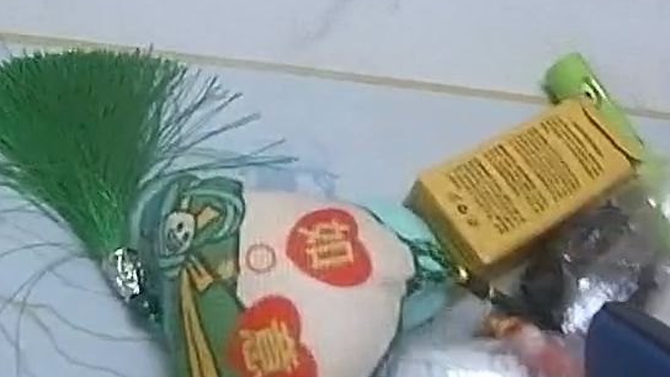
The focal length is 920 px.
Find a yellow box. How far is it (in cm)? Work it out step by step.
Pixel: (501, 197)
Edges: (491, 140), (552, 228)
Size in pixels = sqrt((552 - 491)**2 + (228 - 140)**2) = 107 px
True size ~ 3.2 cm
Distance = focal length * true size / size in pixels = 920 * 3.2 / 107 = 27.5 cm
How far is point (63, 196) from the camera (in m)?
0.256
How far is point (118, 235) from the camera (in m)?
0.250
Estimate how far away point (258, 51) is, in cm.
30.9
